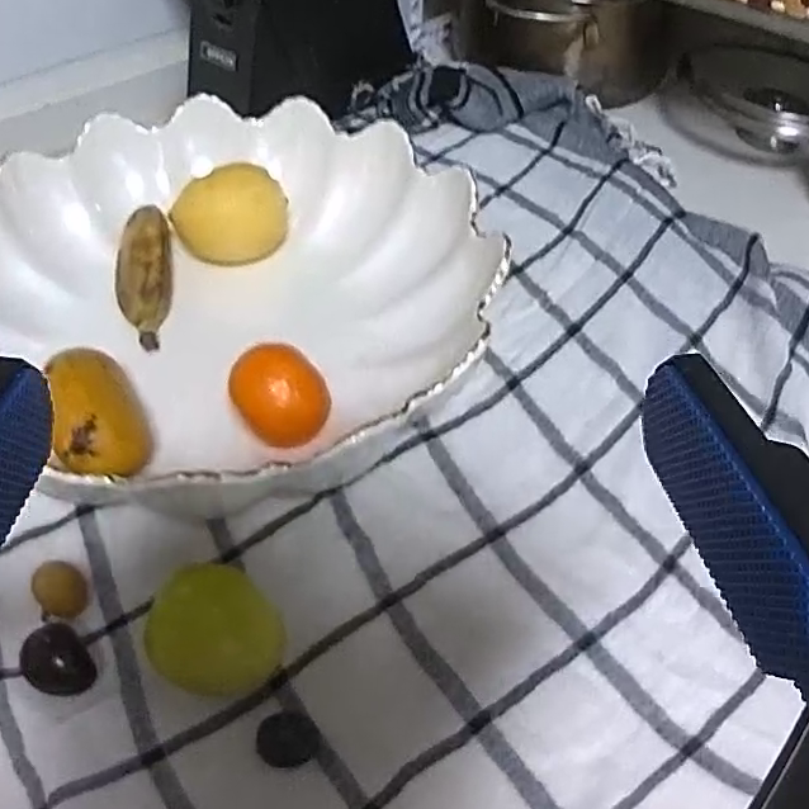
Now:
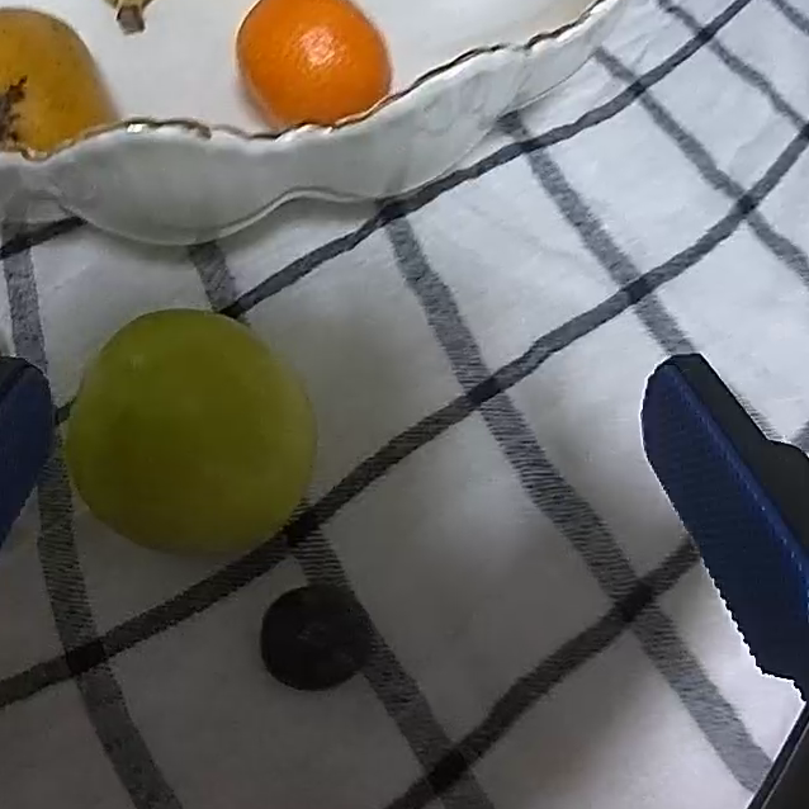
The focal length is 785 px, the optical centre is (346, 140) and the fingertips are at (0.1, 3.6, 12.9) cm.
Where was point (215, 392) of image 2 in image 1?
[227, 606]
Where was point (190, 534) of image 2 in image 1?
[214, 684]
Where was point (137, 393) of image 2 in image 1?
[183, 608]
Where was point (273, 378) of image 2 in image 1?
[259, 598]
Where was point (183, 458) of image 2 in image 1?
[209, 641]
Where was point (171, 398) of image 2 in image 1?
[203, 609]
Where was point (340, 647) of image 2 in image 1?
[301, 744]
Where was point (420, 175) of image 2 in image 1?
[350, 474]
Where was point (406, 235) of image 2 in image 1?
[342, 502]
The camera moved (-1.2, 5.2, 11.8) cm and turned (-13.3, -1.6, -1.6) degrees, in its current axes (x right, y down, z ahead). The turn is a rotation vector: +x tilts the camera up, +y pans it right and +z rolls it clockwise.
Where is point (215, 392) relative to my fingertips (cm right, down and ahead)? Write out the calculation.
In image 1: (227, 606)
Lens distortion: too large to triangulate
Depth ≈ 13.1 cm
Right of the camera ≈ -2.3 cm
Down from the camera ≈ 4.4 cm
Offset = (right, down, depth) − fingertips = (-2.3, 4.4, 13.1) − (0.1, 3.6, 12.9) = (-2.4, 0.8, 0.2) cm
If I closed now, would that point be between the fingertips? maybe
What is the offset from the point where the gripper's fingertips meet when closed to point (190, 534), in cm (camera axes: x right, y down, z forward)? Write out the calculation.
In image 1: (214, 684)
Lens distortion: too large to triangulate
Depth ≈ 12.6 cm
Right of the camera ≈ -2.8 cm
Down from the camera ≈ 7.0 cm
Offset = (right, down, depth) − fingertips = (-2.8, 7.0, 12.6) − (0.1, 3.6, 12.9) = (-2.9, 3.4, -0.3) cm
If I closed now, would that point be between the fingertips? no
